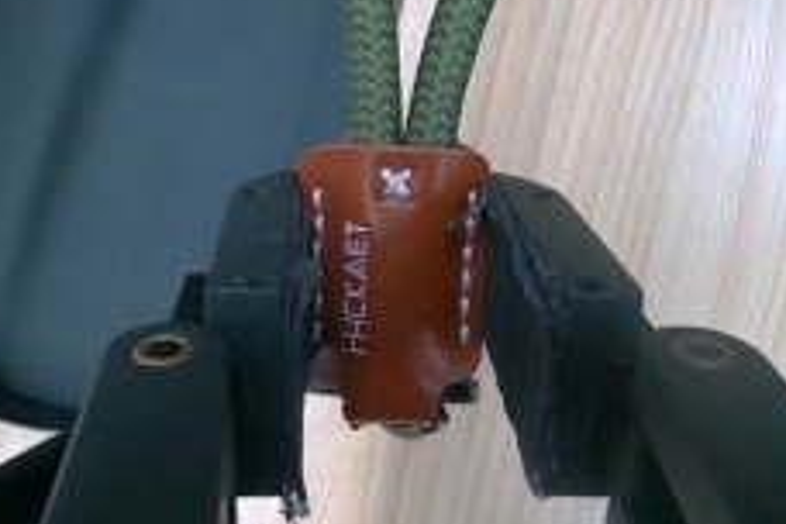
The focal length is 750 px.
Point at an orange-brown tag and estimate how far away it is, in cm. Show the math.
Position in the image: (391, 198)
Edges: (386, 421), (395, 149)
Size in the image = √((395 - 386)² + (421 - 149)²) = 272 px
Real size ≈ 3.5 cm
Depth = focal length · real size / size in the image = 750 · 3.5 / 272 = 9.7 cm
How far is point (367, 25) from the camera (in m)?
0.10
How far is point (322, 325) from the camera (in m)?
0.10
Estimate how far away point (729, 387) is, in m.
0.07
